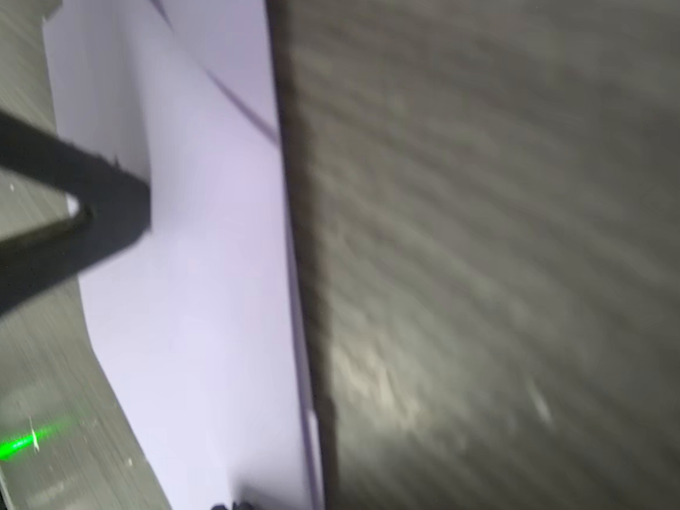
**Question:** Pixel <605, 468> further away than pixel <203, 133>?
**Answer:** no

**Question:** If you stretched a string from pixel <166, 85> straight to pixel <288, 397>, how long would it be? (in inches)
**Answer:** 2.7 in

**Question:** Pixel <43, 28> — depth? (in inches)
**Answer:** 4.6 in

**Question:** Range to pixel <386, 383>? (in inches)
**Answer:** 2.7 in

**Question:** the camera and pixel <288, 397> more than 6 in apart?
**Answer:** no

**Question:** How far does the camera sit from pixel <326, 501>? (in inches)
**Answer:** 3.0 in

